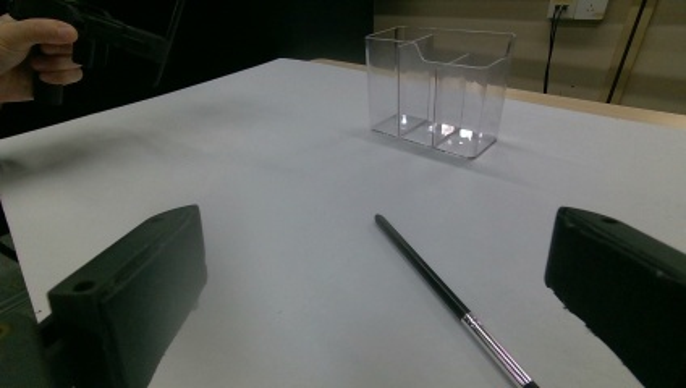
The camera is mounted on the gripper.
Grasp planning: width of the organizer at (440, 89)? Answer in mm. 131 millimetres.
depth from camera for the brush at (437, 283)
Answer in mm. 204 millimetres.
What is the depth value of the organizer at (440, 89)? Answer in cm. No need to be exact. 31 centimetres.
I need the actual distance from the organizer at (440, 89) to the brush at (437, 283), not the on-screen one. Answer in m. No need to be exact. 0.18 metres.
